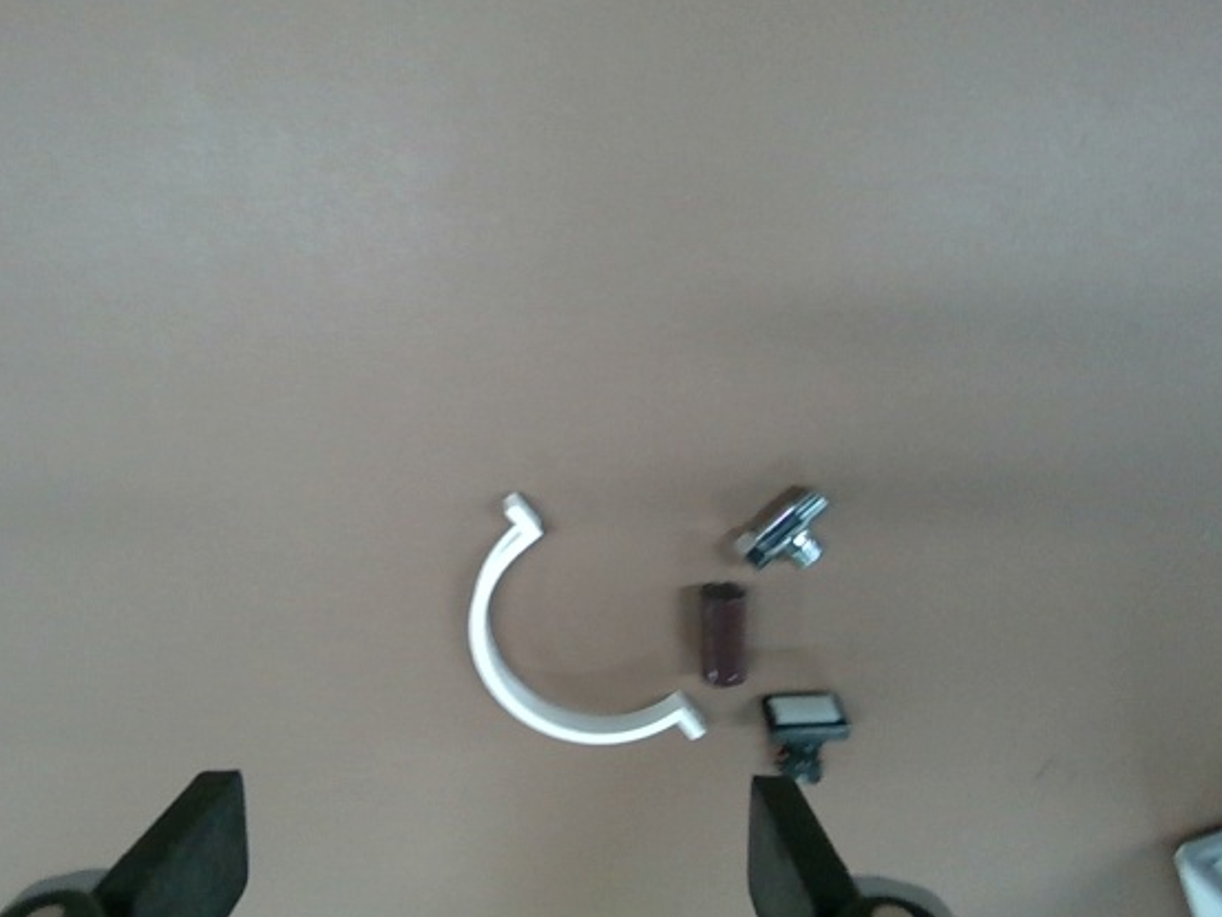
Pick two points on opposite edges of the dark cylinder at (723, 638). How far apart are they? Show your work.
Actual size ≈ 6.5 cm
Edges: (723, 584), (723, 686)
Size in the image = 686 − 584 = 102 px
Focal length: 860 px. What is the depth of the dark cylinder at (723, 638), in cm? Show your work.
Depth = focal length × actual size ÷ size in the image = 860 × 6.5 ÷ 102 = 54.8 cm
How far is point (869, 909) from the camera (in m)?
0.107
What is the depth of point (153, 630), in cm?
57.1
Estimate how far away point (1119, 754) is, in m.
0.581
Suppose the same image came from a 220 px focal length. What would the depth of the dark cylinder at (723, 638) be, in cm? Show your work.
Depth = focal length × actual size ÷ size in the image = 220 × 6.5 ÷ 102 = 14.0 cm
